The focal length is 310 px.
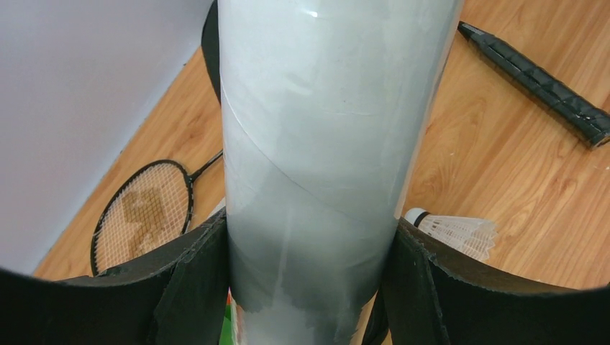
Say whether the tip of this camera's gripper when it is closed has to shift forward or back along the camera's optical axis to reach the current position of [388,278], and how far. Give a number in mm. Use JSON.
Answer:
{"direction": "back", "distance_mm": 28}

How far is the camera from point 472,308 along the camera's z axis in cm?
6.1

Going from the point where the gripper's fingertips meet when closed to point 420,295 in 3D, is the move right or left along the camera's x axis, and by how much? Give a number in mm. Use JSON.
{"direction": "right", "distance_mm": 33}

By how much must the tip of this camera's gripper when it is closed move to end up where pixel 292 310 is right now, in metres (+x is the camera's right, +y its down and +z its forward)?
(-0.005, 0.027, -0.048)

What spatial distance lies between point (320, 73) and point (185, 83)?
2.024 feet

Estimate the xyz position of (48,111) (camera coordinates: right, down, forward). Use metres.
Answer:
(-0.455, -0.112, 0.533)

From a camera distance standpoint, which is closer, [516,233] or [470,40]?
[516,233]

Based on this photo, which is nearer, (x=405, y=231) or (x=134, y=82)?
(x=405, y=231)

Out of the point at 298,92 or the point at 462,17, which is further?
the point at 462,17

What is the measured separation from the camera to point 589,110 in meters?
0.276

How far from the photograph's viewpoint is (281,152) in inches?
2.98

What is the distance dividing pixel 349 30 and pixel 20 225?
0.770 meters

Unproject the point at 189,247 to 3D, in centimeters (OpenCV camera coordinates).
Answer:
(-3.6, 2.1, 9.2)

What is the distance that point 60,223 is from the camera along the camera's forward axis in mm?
619

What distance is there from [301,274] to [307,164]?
0.037m

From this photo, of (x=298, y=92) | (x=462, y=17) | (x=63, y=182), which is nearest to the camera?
(x=298, y=92)

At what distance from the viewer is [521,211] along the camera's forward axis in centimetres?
29.1

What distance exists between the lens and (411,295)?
96 millimetres

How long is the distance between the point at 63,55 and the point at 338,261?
2.090 feet

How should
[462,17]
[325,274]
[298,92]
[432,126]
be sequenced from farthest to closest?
[462,17], [432,126], [325,274], [298,92]

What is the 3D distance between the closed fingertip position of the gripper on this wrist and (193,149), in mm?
430

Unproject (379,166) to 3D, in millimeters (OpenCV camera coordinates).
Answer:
(17, -2, 78)

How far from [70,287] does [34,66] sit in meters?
0.642

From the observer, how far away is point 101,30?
21.00 inches

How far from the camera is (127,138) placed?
2.059 feet

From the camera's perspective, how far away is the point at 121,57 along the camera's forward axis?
22.53 inches

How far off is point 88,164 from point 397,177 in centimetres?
70.8
